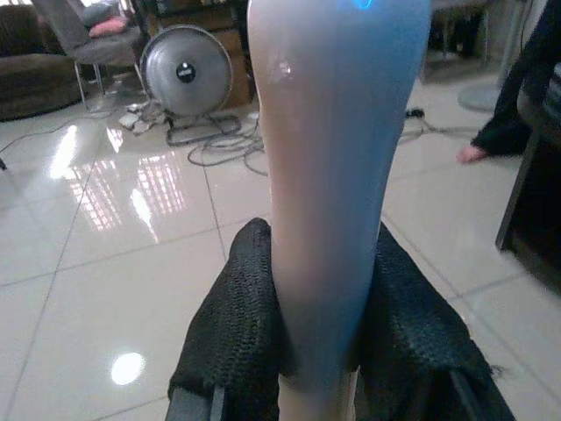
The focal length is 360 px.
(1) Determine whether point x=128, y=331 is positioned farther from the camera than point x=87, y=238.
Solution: No.
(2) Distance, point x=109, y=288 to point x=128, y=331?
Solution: 0.180 meters.
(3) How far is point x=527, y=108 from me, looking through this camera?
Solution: 0.823 meters.
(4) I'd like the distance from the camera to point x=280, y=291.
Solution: 0.065 meters.
